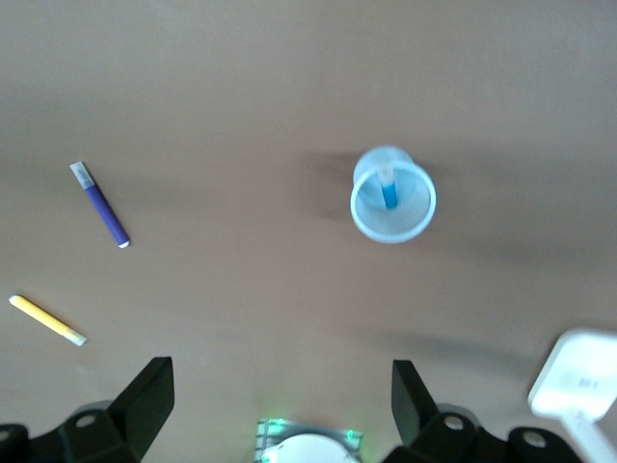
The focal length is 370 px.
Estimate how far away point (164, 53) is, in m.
0.443
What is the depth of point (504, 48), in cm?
41.3
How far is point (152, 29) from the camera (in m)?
0.433
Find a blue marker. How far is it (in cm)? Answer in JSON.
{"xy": [93, 192], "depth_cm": 51.7}
